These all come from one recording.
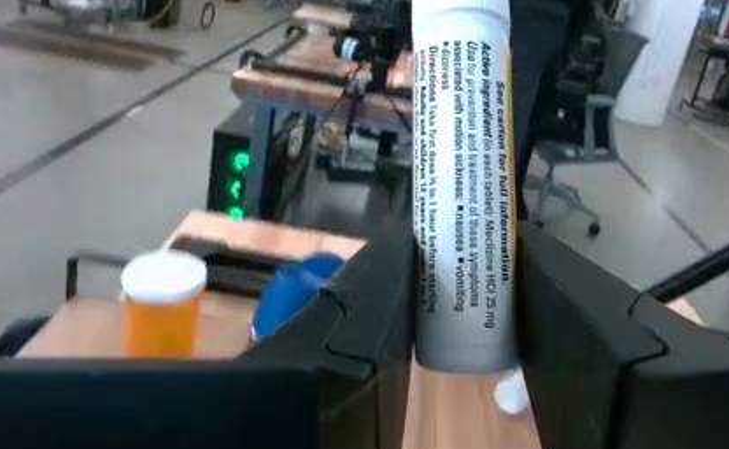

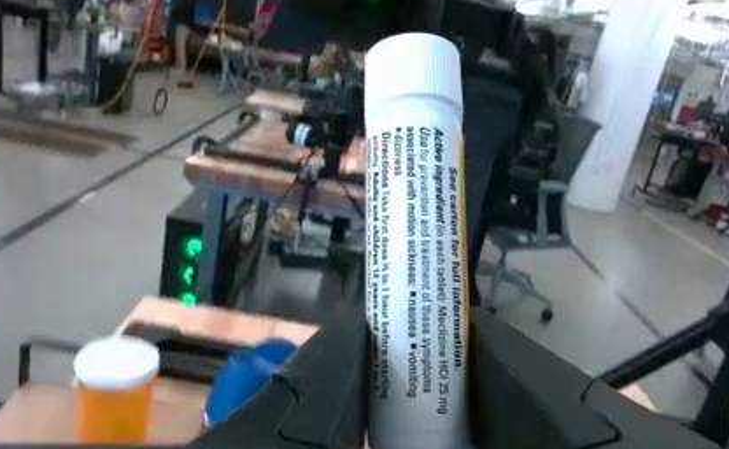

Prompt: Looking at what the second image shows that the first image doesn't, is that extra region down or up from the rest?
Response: Up.

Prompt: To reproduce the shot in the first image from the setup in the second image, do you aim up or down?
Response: Down.

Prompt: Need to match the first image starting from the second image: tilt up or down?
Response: Down.

